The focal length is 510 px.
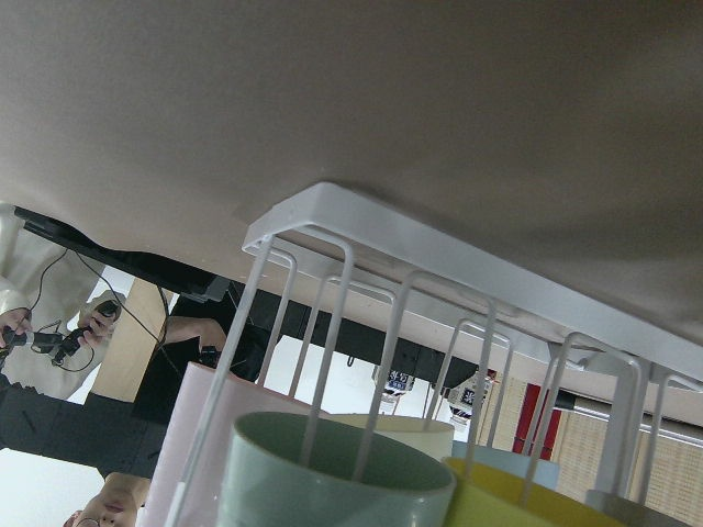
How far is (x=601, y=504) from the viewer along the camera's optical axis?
208 mm

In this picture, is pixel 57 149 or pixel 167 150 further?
pixel 57 149

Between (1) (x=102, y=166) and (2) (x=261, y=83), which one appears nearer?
(2) (x=261, y=83)

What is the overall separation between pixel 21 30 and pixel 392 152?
95 mm

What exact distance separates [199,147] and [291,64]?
79 mm

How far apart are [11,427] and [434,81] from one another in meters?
1.266

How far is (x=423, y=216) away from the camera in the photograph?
0.168 meters

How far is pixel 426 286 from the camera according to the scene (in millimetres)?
286

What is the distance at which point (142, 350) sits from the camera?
1.162 metres

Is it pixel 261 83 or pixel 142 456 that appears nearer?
pixel 261 83

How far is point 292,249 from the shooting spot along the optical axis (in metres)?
0.290

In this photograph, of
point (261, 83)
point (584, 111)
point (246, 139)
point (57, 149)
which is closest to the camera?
point (584, 111)

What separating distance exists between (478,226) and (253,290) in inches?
3.84

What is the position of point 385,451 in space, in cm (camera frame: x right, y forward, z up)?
(1.3, 19.6, -7.1)

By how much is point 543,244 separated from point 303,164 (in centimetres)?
7.8

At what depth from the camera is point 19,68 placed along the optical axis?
14.9 centimetres

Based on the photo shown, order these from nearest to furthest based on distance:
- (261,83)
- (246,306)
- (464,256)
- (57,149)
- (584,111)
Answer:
(584,111), (261,83), (464,256), (246,306), (57,149)

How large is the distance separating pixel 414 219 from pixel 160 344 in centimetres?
115.5

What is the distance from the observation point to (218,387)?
199 mm

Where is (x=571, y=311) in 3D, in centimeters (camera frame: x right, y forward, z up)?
(8.3, 19.2, -1.7)

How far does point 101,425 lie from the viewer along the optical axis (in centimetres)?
112.3

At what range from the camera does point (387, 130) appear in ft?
0.380

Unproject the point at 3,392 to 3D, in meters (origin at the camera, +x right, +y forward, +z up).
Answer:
(-0.728, 1.063, -0.263)
